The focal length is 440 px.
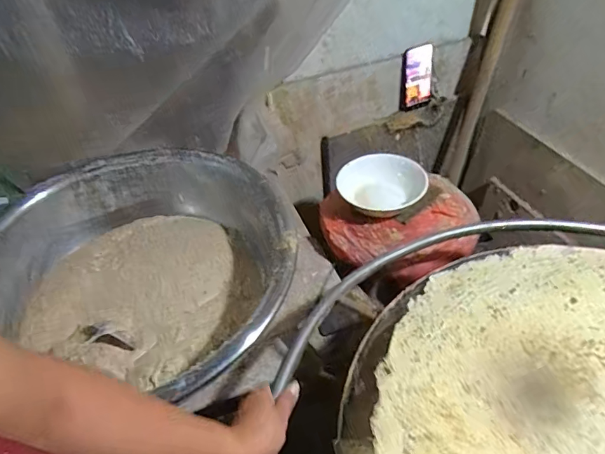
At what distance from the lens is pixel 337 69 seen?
3.588 feet

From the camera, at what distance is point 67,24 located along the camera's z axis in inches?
30.93

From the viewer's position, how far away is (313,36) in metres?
0.986

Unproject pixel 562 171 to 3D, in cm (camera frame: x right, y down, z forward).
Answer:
(61.6, -13.1, 108.5)

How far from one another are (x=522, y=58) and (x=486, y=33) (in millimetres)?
109

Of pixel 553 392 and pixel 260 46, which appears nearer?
pixel 553 392

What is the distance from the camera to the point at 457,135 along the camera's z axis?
1.287 metres

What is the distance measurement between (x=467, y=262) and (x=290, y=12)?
616mm

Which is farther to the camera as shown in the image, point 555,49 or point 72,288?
point 555,49

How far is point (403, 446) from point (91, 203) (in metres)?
0.839

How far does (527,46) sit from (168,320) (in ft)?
3.472

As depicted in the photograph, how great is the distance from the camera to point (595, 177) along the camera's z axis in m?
1.046

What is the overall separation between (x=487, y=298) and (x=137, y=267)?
0.677m

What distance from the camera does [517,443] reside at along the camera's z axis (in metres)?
0.478

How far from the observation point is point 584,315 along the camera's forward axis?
23.52 inches

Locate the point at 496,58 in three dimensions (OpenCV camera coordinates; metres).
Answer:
(0.492, -0.430, 1.154)

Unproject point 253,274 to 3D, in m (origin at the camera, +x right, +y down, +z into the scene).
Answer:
(-0.099, 0.095, 0.881)

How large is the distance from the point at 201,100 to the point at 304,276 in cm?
49.0

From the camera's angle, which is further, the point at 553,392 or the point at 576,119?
the point at 576,119

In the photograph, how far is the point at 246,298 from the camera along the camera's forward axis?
0.867 m

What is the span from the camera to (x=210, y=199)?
0.993 m

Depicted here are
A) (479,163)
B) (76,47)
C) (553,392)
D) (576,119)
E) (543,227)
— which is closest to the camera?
(553,392)

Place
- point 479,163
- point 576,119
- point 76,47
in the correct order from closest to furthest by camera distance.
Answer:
point 76,47
point 576,119
point 479,163
